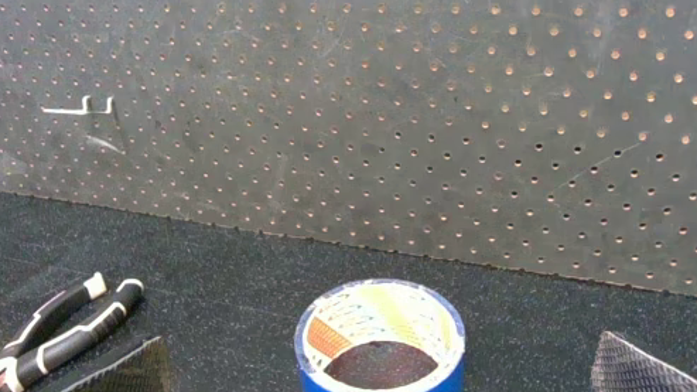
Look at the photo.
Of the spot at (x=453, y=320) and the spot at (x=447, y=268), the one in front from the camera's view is the spot at (x=453, y=320).
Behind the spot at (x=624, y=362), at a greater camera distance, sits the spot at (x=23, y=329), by 9.6 inches.
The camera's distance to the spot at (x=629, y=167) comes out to 12.0 inches.
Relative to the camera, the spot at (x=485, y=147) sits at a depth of 13.3 inches.
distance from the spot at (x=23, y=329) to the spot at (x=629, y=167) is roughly 16.9 inches
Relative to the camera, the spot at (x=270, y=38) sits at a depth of 14.4 inches.
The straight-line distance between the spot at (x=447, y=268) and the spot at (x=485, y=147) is 4.2 inches.
